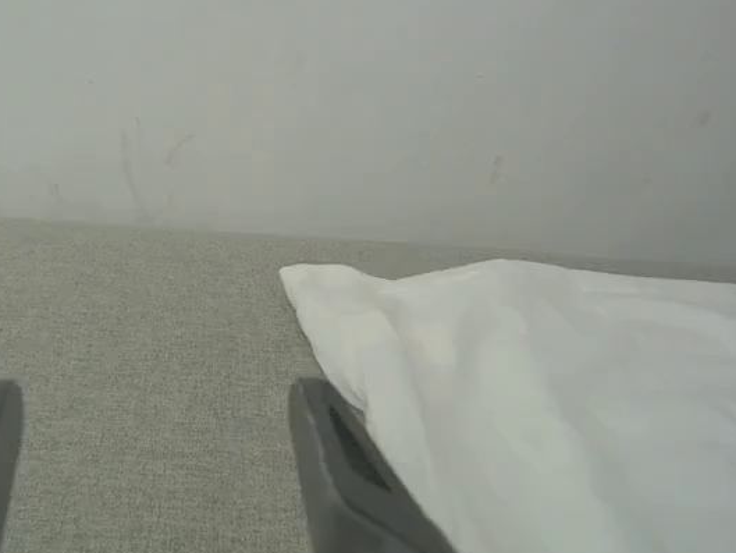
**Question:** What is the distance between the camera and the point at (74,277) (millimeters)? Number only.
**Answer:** 304

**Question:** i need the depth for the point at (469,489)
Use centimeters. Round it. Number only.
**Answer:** 22

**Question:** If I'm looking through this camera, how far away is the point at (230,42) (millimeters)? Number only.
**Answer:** 447

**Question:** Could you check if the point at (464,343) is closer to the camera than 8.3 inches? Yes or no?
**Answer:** No

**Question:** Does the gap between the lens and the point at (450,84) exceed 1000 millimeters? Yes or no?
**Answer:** No

